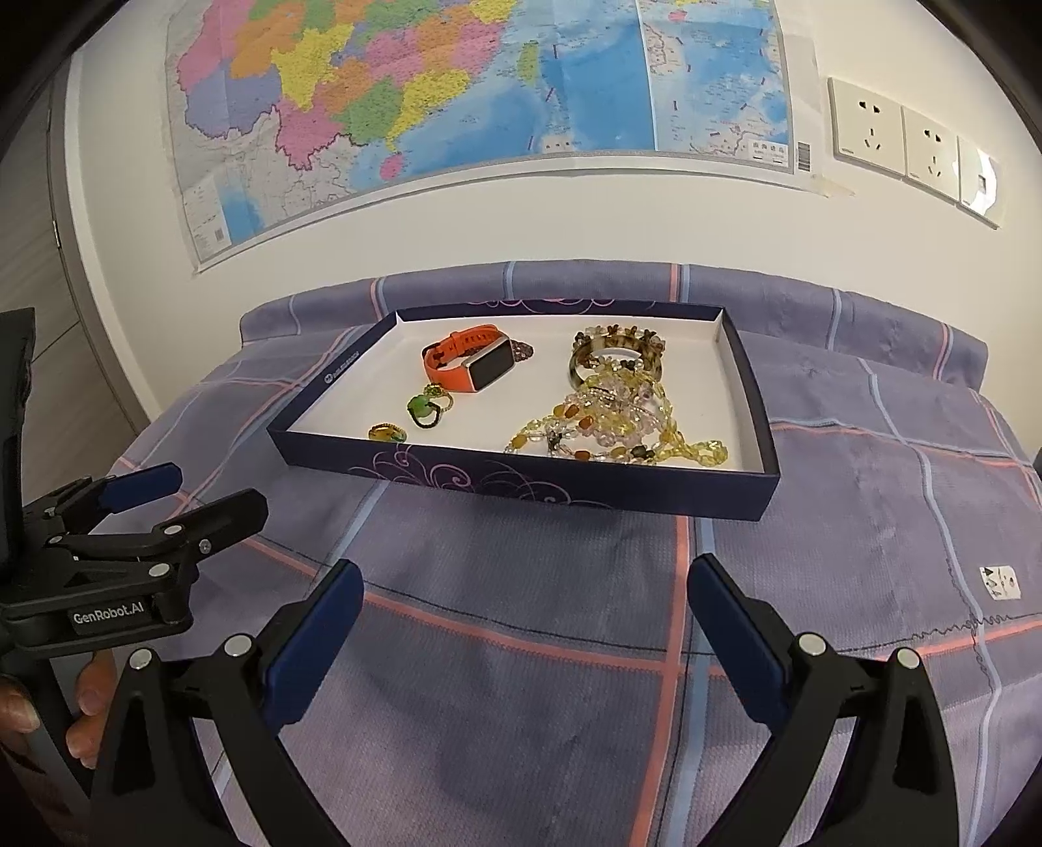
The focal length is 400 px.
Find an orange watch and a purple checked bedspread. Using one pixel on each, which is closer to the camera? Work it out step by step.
Orange watch: pixel (486, 351), depth ≈ 26.6 cm
Purple checked bedspread: pixel (526, 683), depth ≈ 12.8 cm
Comparison: 12.8 < 26.6
Closer: purple checked bedspread
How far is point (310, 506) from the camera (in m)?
0.212
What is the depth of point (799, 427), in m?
0.205
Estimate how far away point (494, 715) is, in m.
0.120
